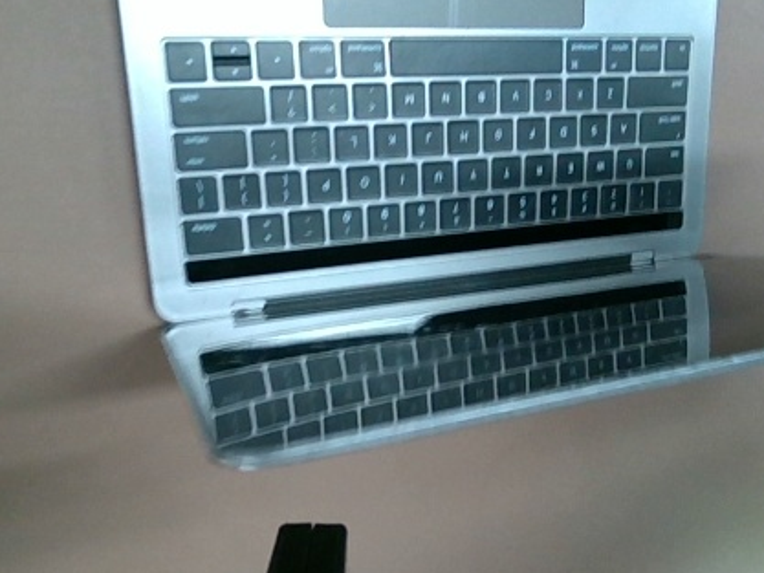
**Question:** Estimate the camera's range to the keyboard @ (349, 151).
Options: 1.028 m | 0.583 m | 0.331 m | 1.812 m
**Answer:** 0.331 m

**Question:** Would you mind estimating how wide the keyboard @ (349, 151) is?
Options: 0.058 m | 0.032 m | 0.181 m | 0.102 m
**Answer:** 0.102 m

